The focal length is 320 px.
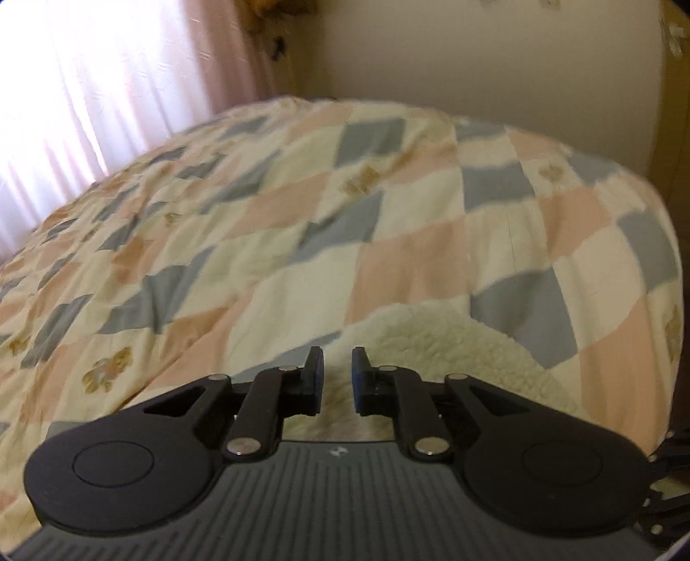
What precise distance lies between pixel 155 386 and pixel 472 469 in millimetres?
332

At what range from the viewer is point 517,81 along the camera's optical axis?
3.672 feet

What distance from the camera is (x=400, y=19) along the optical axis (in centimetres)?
126.2

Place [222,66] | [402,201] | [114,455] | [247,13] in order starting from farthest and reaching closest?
[222,66], [247,13], [402,201], [114,455]

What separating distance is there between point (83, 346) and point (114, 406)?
123 millimetres

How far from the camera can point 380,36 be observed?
1405mm

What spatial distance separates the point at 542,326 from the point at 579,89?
4.518 feet

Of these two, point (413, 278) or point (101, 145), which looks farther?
point (101, 145)

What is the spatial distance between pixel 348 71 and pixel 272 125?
121.6cm

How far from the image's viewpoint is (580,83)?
0.902 m

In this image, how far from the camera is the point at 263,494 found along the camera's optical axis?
50 mm

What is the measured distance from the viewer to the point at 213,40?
138.0cm

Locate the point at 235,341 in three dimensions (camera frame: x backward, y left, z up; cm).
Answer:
(-31.9, 10.7, -6.7)

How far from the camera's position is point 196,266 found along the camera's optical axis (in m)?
0.429

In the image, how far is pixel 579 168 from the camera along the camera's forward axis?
474 mm

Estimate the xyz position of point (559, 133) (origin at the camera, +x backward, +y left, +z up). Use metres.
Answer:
(-1.136, -1.027, 0.663)

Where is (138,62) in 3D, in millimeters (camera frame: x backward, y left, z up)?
(-1143, 1033, 1099)

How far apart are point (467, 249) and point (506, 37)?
4.461 ft

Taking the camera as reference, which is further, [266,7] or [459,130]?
[266,7]

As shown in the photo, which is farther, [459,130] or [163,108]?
[163,108]

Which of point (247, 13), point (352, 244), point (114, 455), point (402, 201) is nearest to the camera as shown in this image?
point (114, 455)

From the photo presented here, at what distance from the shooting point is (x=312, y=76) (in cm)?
189.7

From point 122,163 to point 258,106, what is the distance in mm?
876
